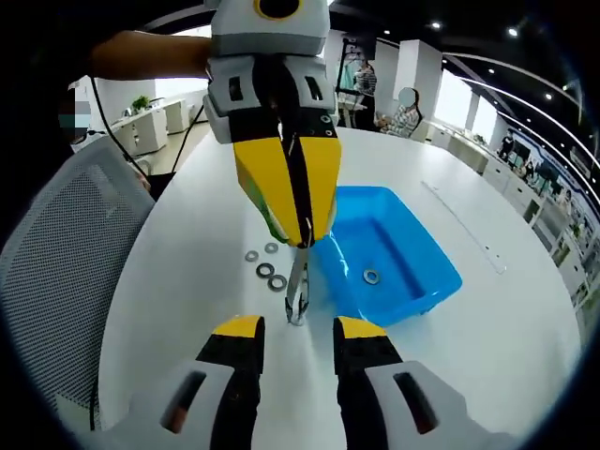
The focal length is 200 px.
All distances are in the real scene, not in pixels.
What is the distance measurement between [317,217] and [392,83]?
4633 mm

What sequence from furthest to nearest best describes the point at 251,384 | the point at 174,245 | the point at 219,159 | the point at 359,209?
the point at 219,159 > the point at 359,209 > the point at 174,245 > the point at 251,384

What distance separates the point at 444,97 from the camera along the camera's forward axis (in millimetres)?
2913

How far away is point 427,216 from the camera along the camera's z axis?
1.021ft

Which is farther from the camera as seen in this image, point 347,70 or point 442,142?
point 442,142

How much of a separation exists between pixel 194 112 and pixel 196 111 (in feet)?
0.160

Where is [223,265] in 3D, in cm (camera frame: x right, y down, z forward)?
(-8.4, 4.0, 20.1)

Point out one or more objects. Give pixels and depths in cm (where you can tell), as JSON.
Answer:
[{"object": "container", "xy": [412, 254], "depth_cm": 20.9}, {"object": "mesh office chair", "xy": [66, 244]}]

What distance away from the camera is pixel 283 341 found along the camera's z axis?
14.8 cm

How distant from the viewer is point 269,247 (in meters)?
0.227

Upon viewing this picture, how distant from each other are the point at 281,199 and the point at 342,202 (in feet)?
0.608

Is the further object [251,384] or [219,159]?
[219,159]

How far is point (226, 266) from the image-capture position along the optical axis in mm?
200

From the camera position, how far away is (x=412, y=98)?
1.448 m

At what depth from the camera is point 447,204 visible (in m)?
0.355

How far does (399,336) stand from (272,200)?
6.87 inches

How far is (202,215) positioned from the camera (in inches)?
10.22

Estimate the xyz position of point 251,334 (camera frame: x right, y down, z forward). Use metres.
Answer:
(-0.024, 0.052, 0.086)
